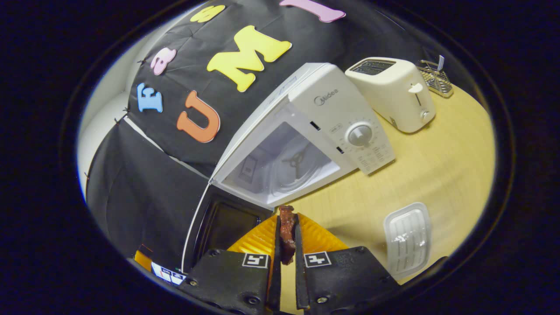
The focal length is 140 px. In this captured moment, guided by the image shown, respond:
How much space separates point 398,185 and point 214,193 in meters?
0.425

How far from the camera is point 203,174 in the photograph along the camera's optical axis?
0.915 m

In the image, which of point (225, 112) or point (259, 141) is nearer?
point (259, 141)

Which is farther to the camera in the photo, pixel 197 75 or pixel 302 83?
pixel 197 75

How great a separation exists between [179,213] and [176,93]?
903 mm

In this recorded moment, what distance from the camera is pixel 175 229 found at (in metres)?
0.754

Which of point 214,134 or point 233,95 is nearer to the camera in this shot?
point 233,95

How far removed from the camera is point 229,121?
64.3 cm

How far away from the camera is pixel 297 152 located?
0.448 meters

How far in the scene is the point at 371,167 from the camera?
23.5cm

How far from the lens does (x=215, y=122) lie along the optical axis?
0.657 m

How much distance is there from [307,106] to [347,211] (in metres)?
0.248

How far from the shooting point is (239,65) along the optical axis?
1.524ft

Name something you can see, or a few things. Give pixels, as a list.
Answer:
- white ridged tray (407, 238)
- wire basket (432, 76)
- cream toaster (393, 93)

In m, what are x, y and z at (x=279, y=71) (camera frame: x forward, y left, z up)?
(0.476, 0.008, 0.431)

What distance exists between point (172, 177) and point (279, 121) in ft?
2.787

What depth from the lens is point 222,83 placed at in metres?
0.518

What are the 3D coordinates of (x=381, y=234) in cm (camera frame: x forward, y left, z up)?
(16.6, -17.9, -14.9)
